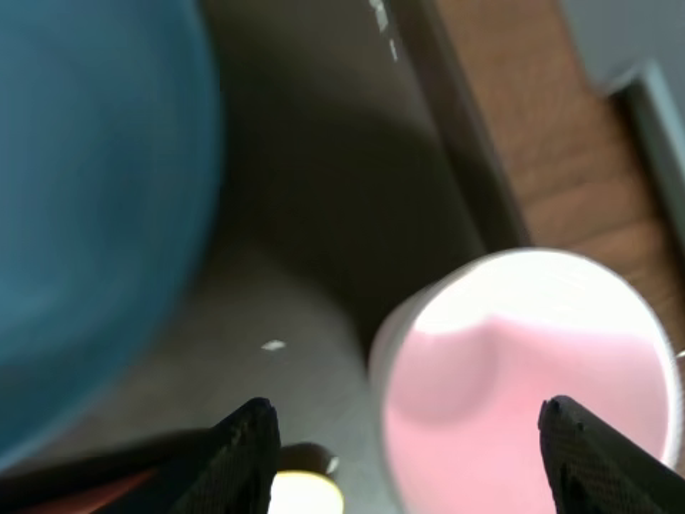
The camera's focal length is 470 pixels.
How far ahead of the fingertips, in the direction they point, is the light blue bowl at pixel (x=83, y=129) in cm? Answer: 9.7 cm.
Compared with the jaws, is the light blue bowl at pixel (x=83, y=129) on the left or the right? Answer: Left.
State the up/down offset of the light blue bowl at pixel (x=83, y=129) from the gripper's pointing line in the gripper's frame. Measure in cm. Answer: Up by 4.1 cm.
